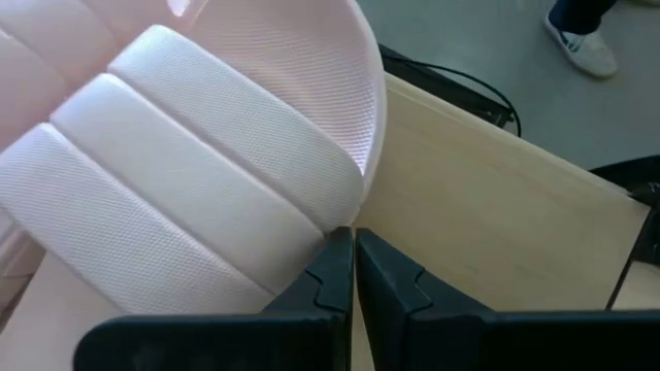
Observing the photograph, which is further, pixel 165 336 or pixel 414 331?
pixel 414 331

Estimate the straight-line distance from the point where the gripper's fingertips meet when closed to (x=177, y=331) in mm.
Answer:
80

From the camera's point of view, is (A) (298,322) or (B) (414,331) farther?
(B) (414,331)

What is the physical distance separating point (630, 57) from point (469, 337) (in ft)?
3.77

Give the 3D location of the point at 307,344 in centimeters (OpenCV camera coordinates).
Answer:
(-0.2, 1.6, 3.5)

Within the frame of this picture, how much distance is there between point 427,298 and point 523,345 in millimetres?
28

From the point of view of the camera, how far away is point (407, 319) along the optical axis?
0.06m

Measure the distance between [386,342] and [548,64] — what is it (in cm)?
100.0

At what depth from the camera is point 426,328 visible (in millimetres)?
54

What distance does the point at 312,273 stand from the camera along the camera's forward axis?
7.3 centimetres

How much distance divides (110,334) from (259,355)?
0.050 ft

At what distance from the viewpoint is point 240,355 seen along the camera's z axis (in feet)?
0.12

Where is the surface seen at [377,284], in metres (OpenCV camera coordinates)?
(0.012, 0.023, 0.079)

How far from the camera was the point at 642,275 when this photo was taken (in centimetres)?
26.0

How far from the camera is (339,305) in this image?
6.0cm

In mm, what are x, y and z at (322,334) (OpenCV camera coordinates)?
(-1, 15, 34)

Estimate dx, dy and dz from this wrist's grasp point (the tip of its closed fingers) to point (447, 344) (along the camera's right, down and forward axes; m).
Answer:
(0.006, 0.004, -0.062)

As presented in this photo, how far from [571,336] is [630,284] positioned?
0.31 metres

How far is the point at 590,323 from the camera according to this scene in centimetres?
3.5

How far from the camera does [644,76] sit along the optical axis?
83.1 cm

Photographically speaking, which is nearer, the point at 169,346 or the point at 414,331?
the point at 169,346

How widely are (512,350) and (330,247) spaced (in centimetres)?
5.5

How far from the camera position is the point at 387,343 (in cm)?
7.4
